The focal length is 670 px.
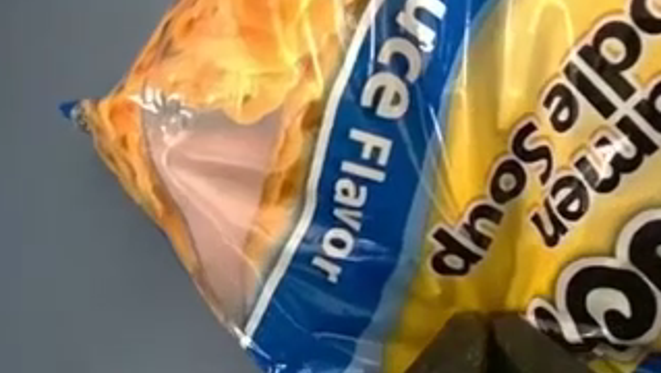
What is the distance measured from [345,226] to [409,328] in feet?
0.059

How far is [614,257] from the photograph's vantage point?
85 mm

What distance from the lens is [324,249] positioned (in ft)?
0.327

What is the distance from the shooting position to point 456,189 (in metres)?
0.094

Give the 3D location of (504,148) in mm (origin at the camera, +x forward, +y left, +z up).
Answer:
(91, -24, 5)

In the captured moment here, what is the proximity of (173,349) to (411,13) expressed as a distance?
0.071 metres

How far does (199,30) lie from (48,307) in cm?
6.0

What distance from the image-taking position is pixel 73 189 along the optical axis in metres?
0.136

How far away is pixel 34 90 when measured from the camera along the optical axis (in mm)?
144

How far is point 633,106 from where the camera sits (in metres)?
0.083

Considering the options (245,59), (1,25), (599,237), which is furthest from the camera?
(1,25)

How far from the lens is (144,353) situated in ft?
0.403

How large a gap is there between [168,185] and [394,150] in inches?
1.47

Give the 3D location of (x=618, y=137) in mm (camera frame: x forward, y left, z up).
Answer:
(84, -38, 6)

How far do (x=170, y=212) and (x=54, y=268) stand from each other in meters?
0.037

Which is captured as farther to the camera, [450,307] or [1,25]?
[1,25]

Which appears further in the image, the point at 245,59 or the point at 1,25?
the point at 1,25

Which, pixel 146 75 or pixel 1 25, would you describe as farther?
pixel 1 25

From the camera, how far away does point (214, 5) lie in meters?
0.111

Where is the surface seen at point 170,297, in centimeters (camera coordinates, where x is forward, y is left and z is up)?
(12.5, 2.8, -2.0)

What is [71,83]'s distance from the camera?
14.1cm

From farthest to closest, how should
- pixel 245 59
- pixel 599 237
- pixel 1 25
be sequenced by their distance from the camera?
pixel 1 25
pixel 245 59
pixel 599 237

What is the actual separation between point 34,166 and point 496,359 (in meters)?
0.098
